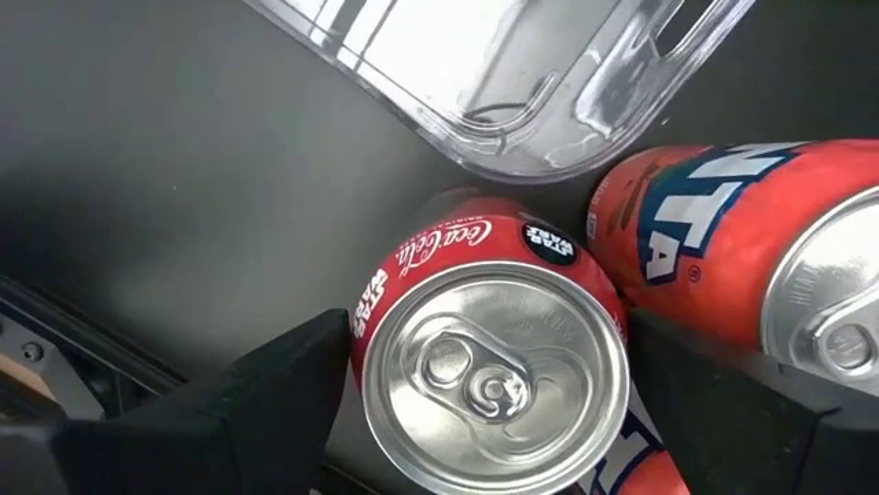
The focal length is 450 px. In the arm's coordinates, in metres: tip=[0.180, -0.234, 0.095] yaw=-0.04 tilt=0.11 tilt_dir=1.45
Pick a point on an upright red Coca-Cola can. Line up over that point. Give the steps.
Upright red Coca-Cola can: pixel (488, 363)
Going straight down, the gripper lands at: (484, 329)
Gap right in the image ≈ -0.001 m
Gap up in the image ≈ 0.001 m
Image right, in the arm's axes = (cos(yaw), sin(yaw)) = (cos(-0.04), sin(-0.04)) = (0.999, -0.040)
Image up, in the arm's axes = (-sin(yaw), cos(yaw)) = (0.040, 0.999)
Move = gap right * image right + gap up * image up = -0.001 * (0.999, -0.040) + 0.001 * (0.040, 0.999) = (-0.001, 0.001) m
Goal = tip + move = (0.180, -0.234) + (-0.001, 0.001) = (0.179, -0.233) m
Distance to move = sqrt((-0.001)^2 + 0.001^2) = 0.001 m
Lined up to begin with (within 0.02 m)? 0.001 < 0.02, so yes
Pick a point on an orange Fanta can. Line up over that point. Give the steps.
Orange Fanta can: pixel (742, 261)
Going straight down, the gripper lands at: (484, 329)
Gap right in the image ≈ 0.052 m
Gap up in the image ≈ 0.021 m
Image right, in the arm's axes = (cos(yaw), sin(yaw)) = (cos(-0.04), sin(-0.04)) = (0.999, -0.040)
Image up, in the arm's axes = (-sin(yaw), cos(yaw)) = (0.040, 0.999)
Move = gap right * image right + gap up * image up = 0.052 * (0.999, -0.040) + 0.021 * (0.040, 0.999) = (0.053, 0.019) m
Goal = tip + move = (0.180, -0.234) + (0.053, 0.019) = (0.233, -0.215) m
Distance to move = sqrt(0.053^2 + 0.019^2) = 0.056 m
Lined up to begin with (within 0.02 m)? 0.056 >= 0.02, so no
